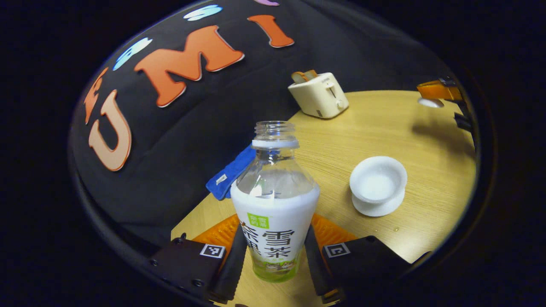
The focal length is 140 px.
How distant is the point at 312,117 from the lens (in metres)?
0.466

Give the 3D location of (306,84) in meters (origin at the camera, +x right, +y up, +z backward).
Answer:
(0.099, 0.238, -0.334)

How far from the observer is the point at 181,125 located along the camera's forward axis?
1.232 feet

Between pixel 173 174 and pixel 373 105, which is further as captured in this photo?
pixel 173 174

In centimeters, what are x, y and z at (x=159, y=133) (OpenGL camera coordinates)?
(-38.3, 9.0, -33.9)

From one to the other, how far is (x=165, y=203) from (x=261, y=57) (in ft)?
2.534

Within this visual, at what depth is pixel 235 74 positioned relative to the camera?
391 millimetres

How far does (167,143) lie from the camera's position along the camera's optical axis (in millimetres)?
367

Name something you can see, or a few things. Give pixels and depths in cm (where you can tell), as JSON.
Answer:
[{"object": "white teacup", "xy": [378, 181], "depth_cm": 15.5}, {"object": "water bottle", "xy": [275, 200]}]

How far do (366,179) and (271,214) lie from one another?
0.172 metres

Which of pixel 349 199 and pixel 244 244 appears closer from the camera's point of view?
pixel 244 244

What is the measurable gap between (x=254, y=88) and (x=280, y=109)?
156 millimetres

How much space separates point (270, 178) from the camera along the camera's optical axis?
77 millimetres

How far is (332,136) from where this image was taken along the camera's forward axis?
30.9cm

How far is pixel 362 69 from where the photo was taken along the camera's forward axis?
0.334 m

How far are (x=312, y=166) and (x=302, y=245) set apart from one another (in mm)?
206

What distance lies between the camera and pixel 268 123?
8.1 centimetres

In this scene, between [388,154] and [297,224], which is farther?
[388,154]
